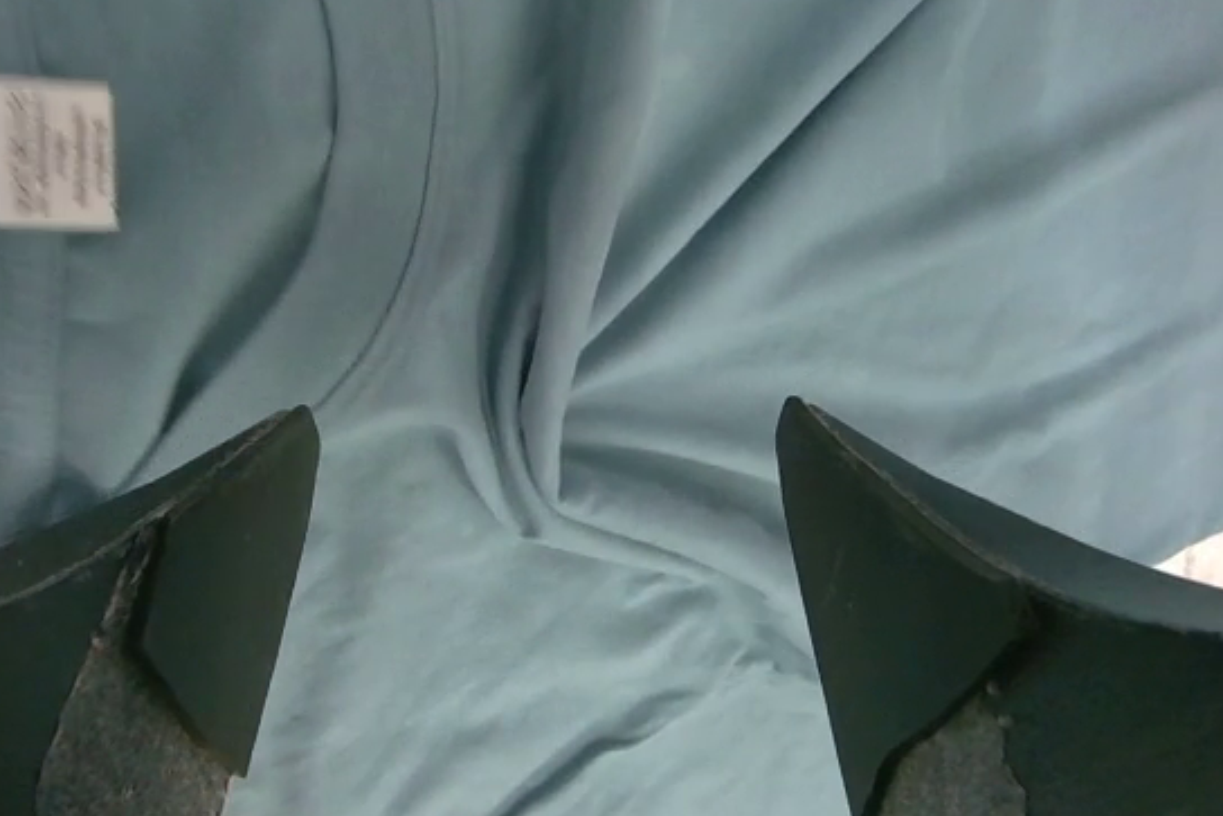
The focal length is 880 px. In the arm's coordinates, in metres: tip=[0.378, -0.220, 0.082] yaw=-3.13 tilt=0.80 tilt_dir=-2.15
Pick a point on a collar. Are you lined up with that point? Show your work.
Collar: at (360, 183)
Going straight down, the gripper lands at: (402, 341)
Error right in the picture ≈ -0.008 m
Error up in the picture ≈ 0.038 m
Picture right, in the arm's axes = (cos(yaw), sin(yaw)) = (cos(-3.13), sin(-3.13)) = (-1.000, -0.012)
Picture up, in the arm's axes = (-sin(yaw), cos(yaw)) = (0.012, -1.000)
Move = error right × picture right + error up × picture up = -0.008 × (-1.000, -0.012) + 0.038 × (0.012, -1.000) = (0.008, -0.038) m
Target = tip + move = (0.378, -0.220) + (0.008, -0.038) = (0.386, -0.258) m
Distance to move = √(0.008² + (-0.038)²) = 0.039 m
Lined up (within 0.02 m)? 0.039 ≥ 0.02, so no
